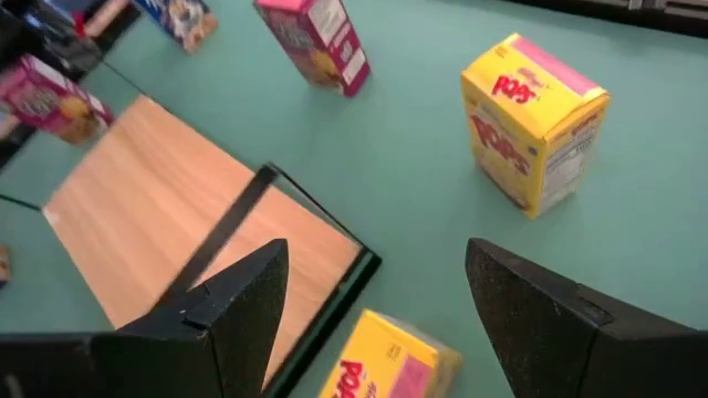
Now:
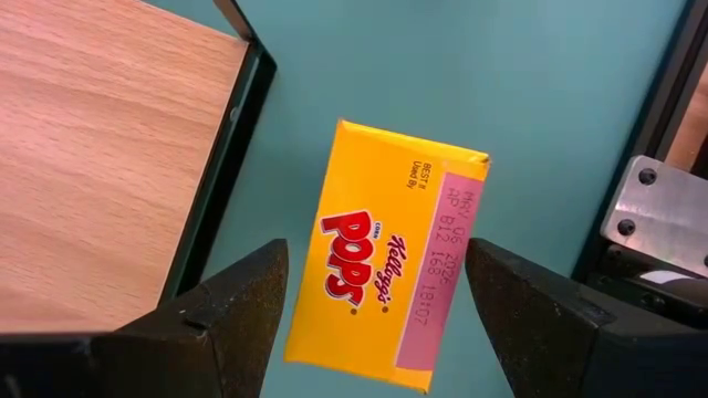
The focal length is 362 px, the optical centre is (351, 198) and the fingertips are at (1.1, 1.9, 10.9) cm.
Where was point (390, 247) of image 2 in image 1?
[369, 389]
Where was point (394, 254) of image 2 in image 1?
[370, 394]
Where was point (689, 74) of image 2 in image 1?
out of view
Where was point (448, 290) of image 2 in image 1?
out of view
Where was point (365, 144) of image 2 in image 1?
[374, 326]
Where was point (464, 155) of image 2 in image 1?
[421, 348]
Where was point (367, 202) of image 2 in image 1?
[364, 358]
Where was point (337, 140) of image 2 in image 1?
[361, 321]
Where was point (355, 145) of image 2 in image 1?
[368, 326]
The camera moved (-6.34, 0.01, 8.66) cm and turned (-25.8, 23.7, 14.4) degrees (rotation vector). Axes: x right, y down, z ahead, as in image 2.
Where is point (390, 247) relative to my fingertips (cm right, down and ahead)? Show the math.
In image 1: (369, 389)
Lens distortion: small
With the camera's turn undone = (369, 389) rotated by (25.8, -23.7, -14.4) degrees = (244, 223)
Parallax in x = 244 - 390 = -146 px
Pixels from centre = 244 - 351 = -107 px
Depth = (focal length * move right - pixels from centre * move ahead) / parallax = (362 * (-6.34) - (-107) * 8.66) / (-146) = (-2295.08 - (-926.62)) / (-146) = -1368.46 / (-146) = 9.4 cm
Right of the camera = (x - centre x) * depth / focal length = (390 - 351) * 9.4 / 362 = 1.0 cm
Down from the camera = (y - centre y) * depth / focal length = (247 - 198) * 9.4 / 362 = 1.3 cm
From the fingertips = (right, down, depth) - fingertips = (1.0, 1.3, 9.4) - (1.1, 1.9, 10.9) = (-0.1, -0.6, -1.5) cm
Is that point where the fingertips would close? maybe
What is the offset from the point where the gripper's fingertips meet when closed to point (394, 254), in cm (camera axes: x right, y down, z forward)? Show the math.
In image 1: (370, 394)
Lens distortion: small
With the camera's turn undone = (370, 394) rotated by (25.8, -23.7, -14.4) degrees = (247, 227)
Parallax in x = 247 - 394 = -147 px
Pixels from centre = 247 - 351 = -104 px
Depth = (focal length * move right - pixels from centre * move ahead) / parallax = (362 * (-6.34) - (-104) * 8.66) / (-147) = (-2295.08 - (-900.64)) / (-147) = -1394.44 / (-147) = 9.5 cm
Right of the camera = (x - centre x) * depth / focal length = (394 - 351) * 9.5 / 362 = 1.1 cm
Down from the camera = (y - centre y) * depth / focal length = (254 - 198) * 9.5 / 362 = 1.5 cm
From the fingertips = (right, down, depth) - fingertips = (1.1, 1.5, 9.5) - (1.1, 1.9, 10.9) = (0.0, -0.4, -1.4) cm
Is that point where the fingertips would close? yes
